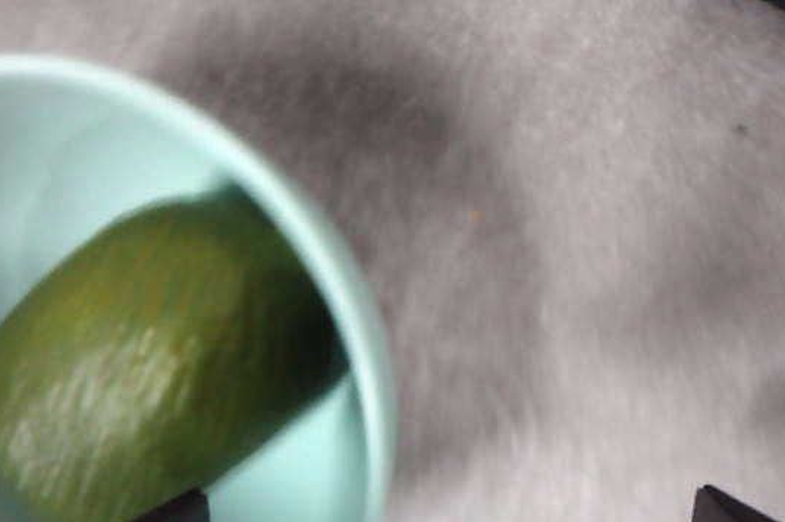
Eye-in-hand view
From which side should air be blown at the avocado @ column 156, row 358 to move it toward the photo's middle, right or left?
A) right
B) left
=> B
If this photo were printed on thin paper and viewed from the printed side, on which side would the avocado be: left or right?
A) left
B) right
=> A
